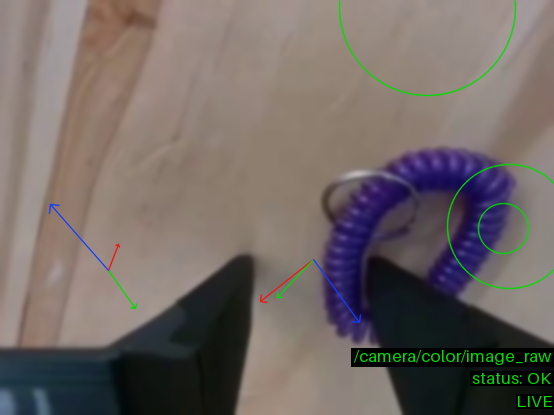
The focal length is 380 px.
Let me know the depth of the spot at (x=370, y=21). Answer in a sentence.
From the lens, the spot at (x=370, y=21) is about 0.076 meters away.
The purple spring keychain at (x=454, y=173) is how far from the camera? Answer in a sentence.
The distance from the camera to the purple spring keychain at (x=454, y=173) comes out to 0.082 meters.
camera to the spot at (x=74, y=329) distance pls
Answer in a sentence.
The spot at (x=74, y=329) sits 0.110 meters from the camera.
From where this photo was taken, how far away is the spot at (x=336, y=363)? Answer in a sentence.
Looking through the camera, the spot at (x=336, y=363) is about 0.113 meters away.
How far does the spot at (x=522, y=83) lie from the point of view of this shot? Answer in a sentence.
The spot at (x=522, y=83) sits 0.079 meters from the camera.
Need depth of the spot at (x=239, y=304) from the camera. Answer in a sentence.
Looking through the camera, the spot at (x=239, y=304) is about 0.083 meters away.
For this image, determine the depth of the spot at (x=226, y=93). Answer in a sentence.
From the viewpoint of this photo, the spot at (x=226, y=93) is 0.082 meters away.
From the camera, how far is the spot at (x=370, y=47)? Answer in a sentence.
The camera is separated from the spot at (x=370, y=47) by 0.077 meters.
